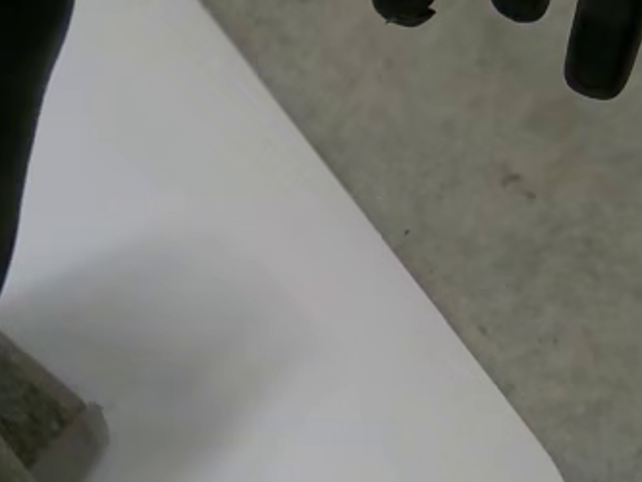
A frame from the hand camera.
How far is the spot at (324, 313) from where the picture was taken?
I'd say 45 cm.
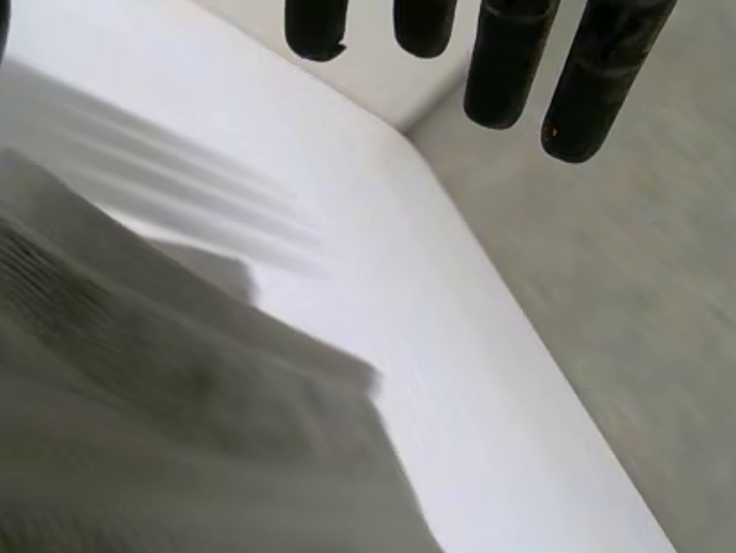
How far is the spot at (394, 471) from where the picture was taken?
I'd say 36 cm.
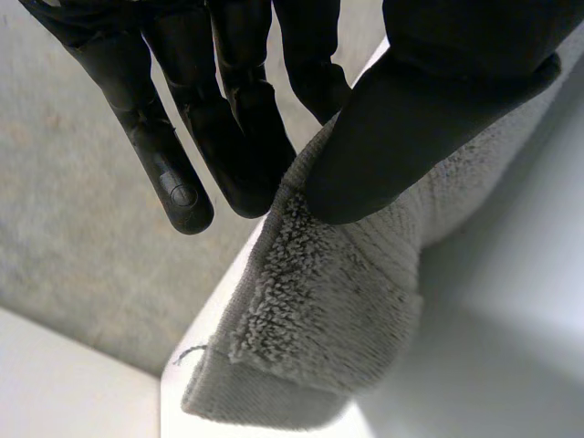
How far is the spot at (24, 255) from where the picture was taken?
I'd say 62 cm.
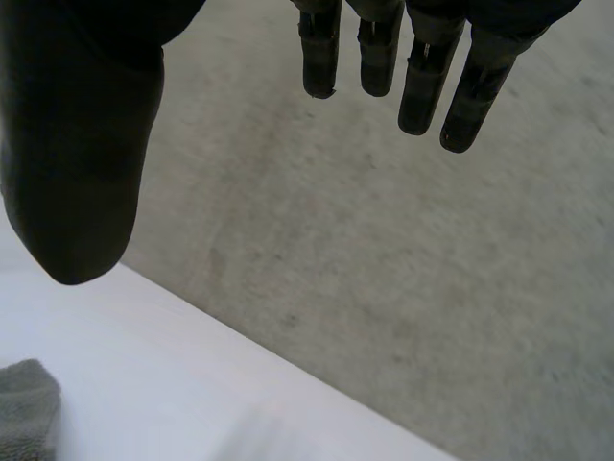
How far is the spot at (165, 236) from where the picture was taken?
I'd say 75 cm.
